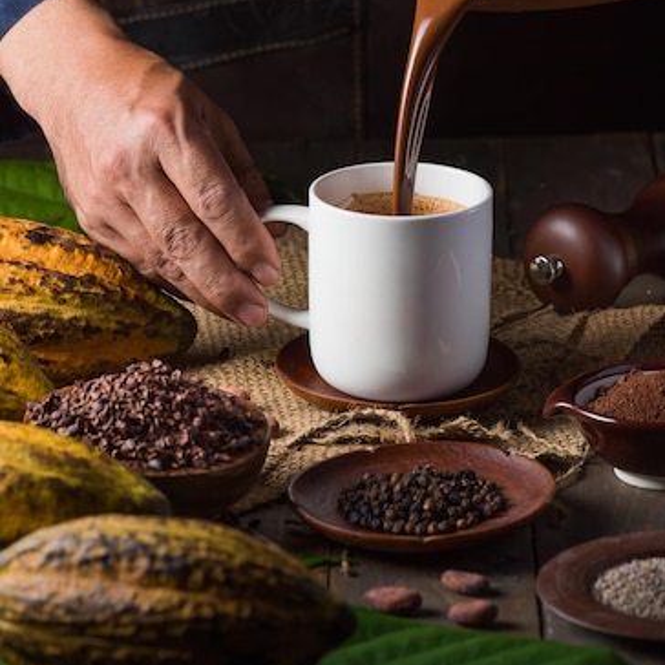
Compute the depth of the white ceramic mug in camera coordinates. ~4.4 feet.
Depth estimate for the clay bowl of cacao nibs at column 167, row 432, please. ~4.0 feet.
